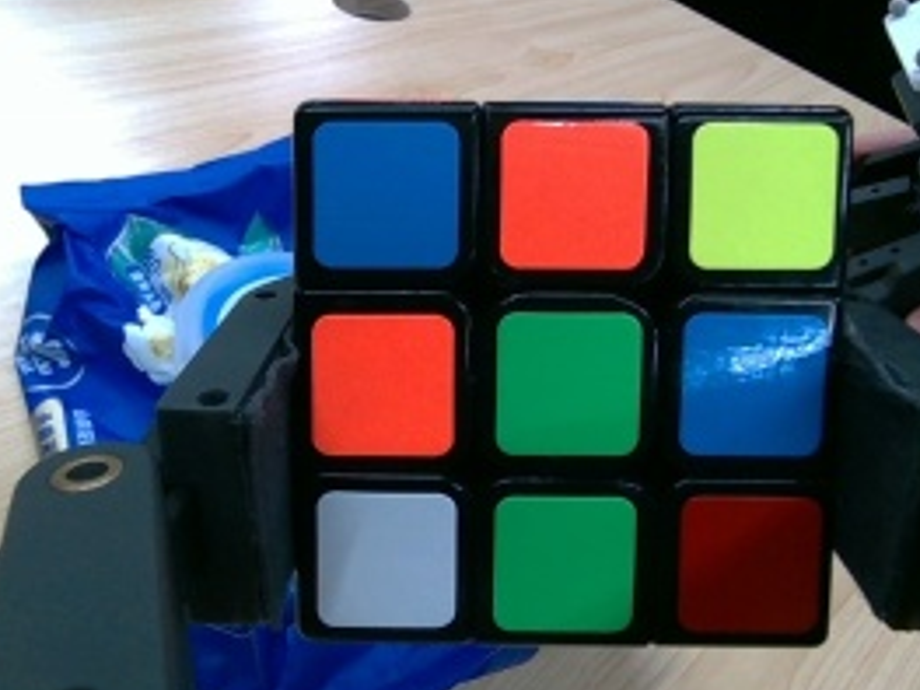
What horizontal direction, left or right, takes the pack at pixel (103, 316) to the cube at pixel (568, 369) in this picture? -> Right
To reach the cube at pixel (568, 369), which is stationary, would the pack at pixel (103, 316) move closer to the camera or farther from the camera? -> Closer
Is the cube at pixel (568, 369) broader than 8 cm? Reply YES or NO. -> NO
